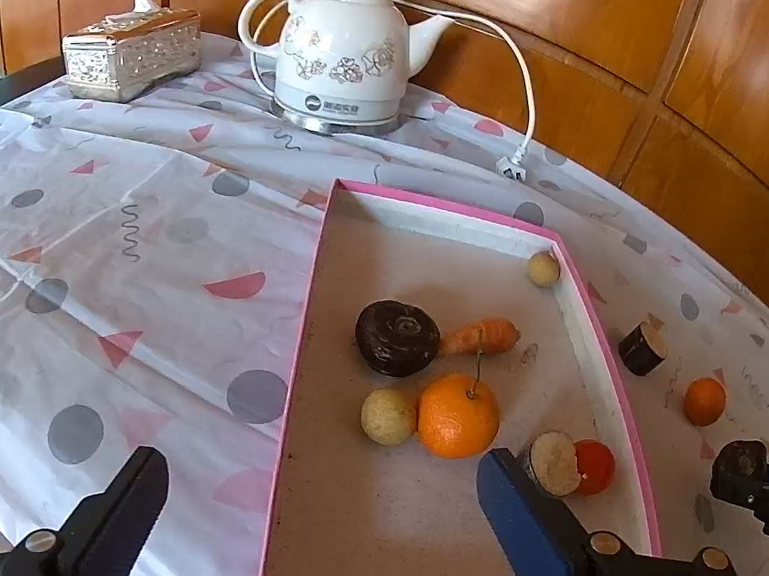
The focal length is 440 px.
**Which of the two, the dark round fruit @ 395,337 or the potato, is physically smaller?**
potato

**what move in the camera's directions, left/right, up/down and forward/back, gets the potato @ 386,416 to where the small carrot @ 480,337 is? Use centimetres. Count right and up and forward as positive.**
[+6.2, +3.5, +4.9]

